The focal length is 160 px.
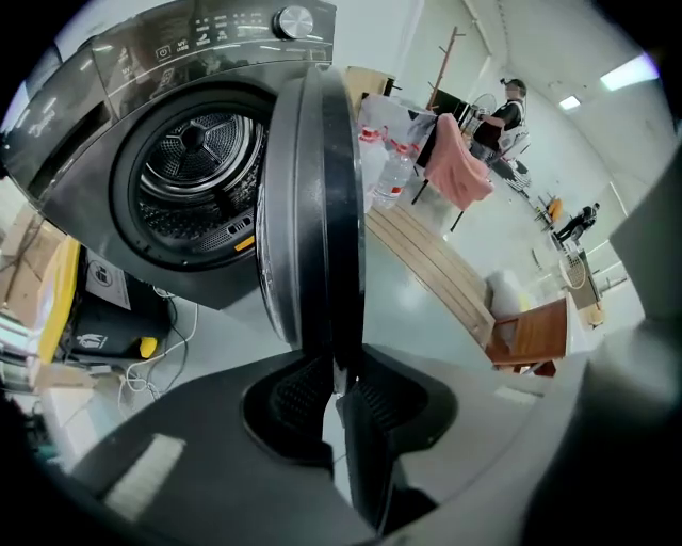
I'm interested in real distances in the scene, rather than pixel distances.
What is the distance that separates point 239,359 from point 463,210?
76.28 inches

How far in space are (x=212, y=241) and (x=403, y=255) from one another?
986mm

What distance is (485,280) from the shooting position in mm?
1143

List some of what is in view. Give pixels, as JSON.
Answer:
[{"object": "steel drum", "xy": [197, 160]}]

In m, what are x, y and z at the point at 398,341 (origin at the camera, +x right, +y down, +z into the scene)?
(0.223, 0.310, 0.626)

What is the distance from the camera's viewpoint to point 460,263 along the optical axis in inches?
44.41

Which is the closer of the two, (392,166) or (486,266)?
(392,166)

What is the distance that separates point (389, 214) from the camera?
1194 mm

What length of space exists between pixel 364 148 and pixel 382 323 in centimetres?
81.2

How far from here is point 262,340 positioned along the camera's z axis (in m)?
0.554

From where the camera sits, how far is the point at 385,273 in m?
0.770

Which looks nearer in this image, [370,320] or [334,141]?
[334,141]

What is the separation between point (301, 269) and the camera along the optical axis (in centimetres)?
8.1

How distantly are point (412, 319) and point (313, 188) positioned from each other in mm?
744

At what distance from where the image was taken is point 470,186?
3.424 ft

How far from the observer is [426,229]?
48.13 inches

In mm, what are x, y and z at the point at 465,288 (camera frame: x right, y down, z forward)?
(860, 141, 990)
